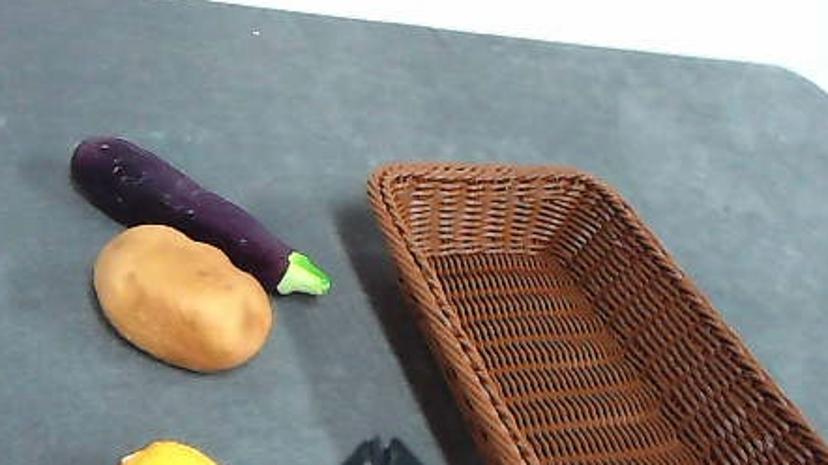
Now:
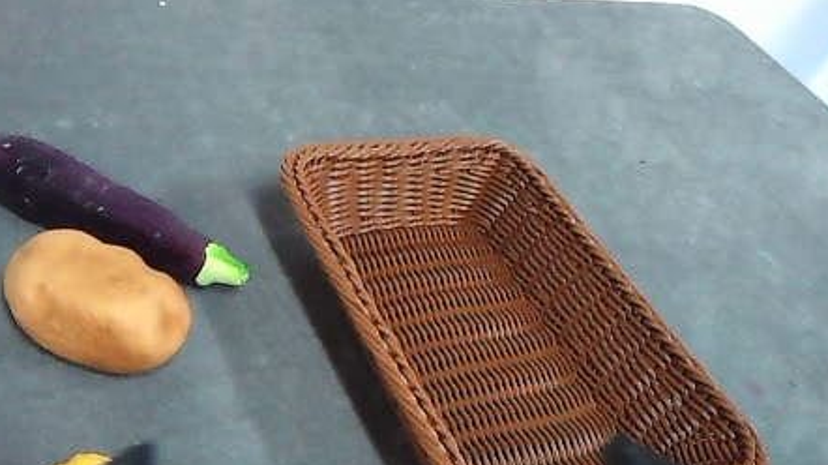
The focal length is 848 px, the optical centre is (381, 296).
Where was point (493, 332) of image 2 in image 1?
[573, 362]
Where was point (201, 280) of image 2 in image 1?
[282, 288]
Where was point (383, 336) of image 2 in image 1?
[466, 350]
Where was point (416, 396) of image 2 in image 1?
[500, 413]
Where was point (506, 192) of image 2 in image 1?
[590, 224]
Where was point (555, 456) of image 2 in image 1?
out of view
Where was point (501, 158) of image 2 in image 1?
[586, 189]
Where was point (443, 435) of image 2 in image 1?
[525, 453]
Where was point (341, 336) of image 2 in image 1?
[418, 355]
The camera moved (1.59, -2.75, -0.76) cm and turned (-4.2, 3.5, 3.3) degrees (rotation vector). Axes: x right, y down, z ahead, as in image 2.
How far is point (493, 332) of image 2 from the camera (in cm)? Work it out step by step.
Match in image 1: (573, 362)
Lens distortion: small
Without the rotation = (573, 362) rotated by (4.2, -3.5, -3.3) degrees = (520, 290)
Parallax in y = 290 - 332 = -42 px
Pixels from centre = 290 - 296 = -6 px
Depth = (focal length * move down - pixels from centre * move ahead) / parallax = (848 * (-2.75) - (-6) * (-0.76)) / (-42) = (-2332 - 4.56) / (-42) = -2336.56 / (-42) = 55.6 cm
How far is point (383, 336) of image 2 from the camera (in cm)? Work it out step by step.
Match in image 1: (466, 350)
Lens distortion: small
Without the rotation = (466, 350) rotated by (4.2, -3.5, -3.3) degrees = (415, 284)
Parallax in y = 284 - 336 = -52 px
Pixels from centre = 284 - 296 = -12 px
Depth = (focal length * move down - pixels from centre * move ahead) / parallax = (848 * (-2.75) - (-12) * (-0.76)) / (-52) = (-2332 - 9.12) / (-52) = -2341.12 / (-52) = 45.0 cm
